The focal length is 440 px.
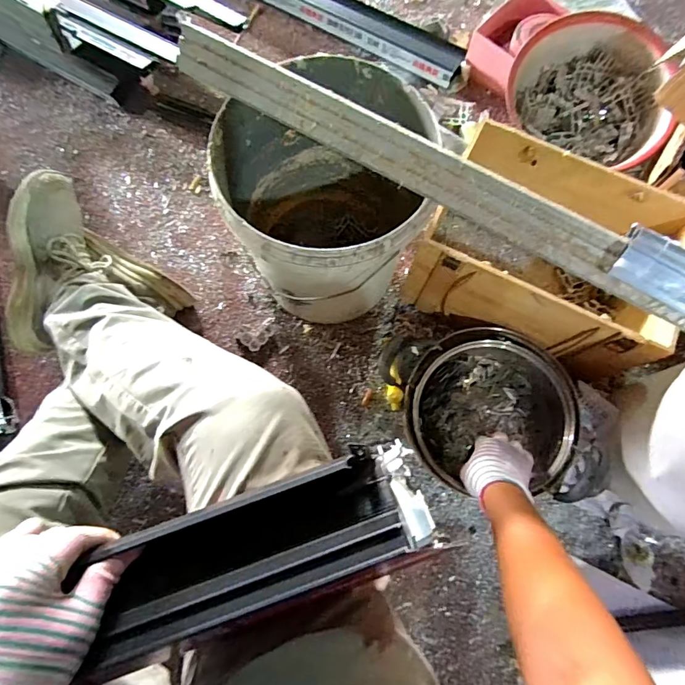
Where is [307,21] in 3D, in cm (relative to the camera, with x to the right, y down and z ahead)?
(-8.2, -75.2, 102.9)

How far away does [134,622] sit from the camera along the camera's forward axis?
325 millimetres

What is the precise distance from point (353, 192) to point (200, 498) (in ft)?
2.026

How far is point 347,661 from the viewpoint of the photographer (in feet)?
1.106

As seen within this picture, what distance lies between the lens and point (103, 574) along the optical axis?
326mm

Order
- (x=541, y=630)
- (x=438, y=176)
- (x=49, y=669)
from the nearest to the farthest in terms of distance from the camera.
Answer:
(x=49, y=669)
(x=541, y=630)
(x=438, y=176)

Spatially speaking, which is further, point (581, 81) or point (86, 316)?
point (581, 81)

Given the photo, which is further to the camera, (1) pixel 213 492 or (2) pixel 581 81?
(2) pixel 581 81

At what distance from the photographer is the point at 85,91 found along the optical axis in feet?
3.149

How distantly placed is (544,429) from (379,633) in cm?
49.3

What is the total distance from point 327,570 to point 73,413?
1.398 ft

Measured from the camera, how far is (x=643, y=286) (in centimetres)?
45.5

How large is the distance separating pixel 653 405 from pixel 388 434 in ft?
1.283

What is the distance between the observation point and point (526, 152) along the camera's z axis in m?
0.701

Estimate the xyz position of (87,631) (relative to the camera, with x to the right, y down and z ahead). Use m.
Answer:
(-0.178, 0.202, 0.307)

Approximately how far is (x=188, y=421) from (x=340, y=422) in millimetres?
380

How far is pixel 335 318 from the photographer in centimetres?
77.6

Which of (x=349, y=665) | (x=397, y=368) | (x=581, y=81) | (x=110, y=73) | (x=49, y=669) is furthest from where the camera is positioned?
(x=110, y=73)

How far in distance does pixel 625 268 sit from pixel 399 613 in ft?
1.927

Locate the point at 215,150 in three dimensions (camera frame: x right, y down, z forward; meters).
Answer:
(-0.161, -0.243, 0.557)

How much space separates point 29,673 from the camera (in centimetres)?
27.9

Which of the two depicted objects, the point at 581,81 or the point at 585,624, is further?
the point at 581,81

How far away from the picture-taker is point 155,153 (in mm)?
919
